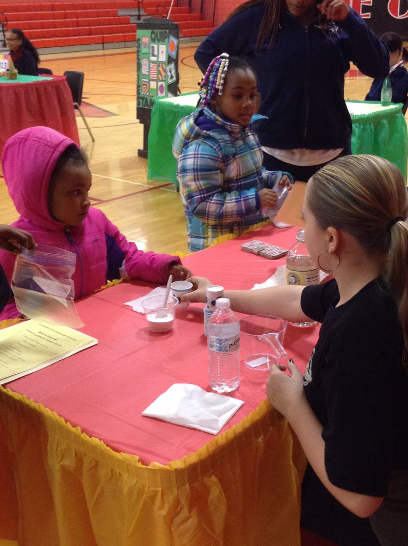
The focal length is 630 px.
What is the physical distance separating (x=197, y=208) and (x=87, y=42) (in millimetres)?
15287

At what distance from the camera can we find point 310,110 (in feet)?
9.38

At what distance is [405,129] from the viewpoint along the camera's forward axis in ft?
17.1

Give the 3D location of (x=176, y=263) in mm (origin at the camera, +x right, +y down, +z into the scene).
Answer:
(-86, -30, 1997)

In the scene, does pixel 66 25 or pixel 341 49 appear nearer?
pixel 341 49

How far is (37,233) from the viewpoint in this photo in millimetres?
1920

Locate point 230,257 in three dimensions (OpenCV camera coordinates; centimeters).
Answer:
(10, -6, 227)

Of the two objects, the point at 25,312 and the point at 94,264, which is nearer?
the point at 25,312

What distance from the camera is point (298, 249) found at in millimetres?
2228

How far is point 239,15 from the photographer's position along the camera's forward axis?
9.50 ft

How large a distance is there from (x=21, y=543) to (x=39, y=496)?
0.48 feet

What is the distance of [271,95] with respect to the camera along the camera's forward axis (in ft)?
9.43

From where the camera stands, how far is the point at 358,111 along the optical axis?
4.95 metres

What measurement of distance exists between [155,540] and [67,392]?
408mm

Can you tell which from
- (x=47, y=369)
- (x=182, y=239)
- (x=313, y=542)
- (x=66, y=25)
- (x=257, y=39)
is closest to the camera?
(x=47, y=369)

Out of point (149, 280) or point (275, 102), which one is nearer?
point (149, 280)

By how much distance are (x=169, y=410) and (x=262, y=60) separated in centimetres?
200

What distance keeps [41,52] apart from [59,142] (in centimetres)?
1466

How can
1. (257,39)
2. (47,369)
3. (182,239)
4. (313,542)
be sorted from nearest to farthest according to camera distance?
(47,369)
(313,542)
(257,39)
(182,239)

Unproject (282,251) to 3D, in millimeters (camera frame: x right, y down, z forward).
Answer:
(282, -76, 2275)

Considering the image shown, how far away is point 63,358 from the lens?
1.58 meters

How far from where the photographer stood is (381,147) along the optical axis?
4977 millimetres

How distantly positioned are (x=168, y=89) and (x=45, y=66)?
28.6 ft
